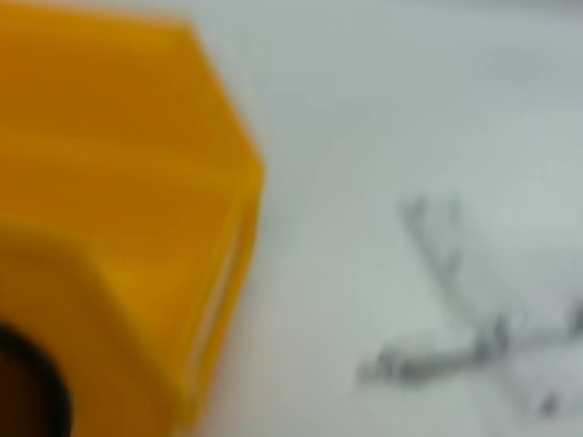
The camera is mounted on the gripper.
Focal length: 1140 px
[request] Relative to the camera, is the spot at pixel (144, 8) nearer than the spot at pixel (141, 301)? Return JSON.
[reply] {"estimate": false}
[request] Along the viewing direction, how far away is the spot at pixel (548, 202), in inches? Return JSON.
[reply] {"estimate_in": 21.8}
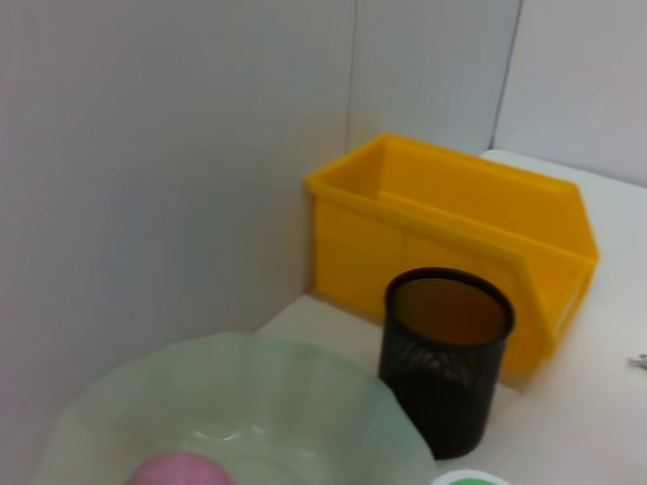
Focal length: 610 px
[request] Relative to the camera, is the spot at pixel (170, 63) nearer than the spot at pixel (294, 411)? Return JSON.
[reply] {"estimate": true}
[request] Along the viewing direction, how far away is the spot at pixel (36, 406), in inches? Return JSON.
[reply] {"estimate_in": 13.7}
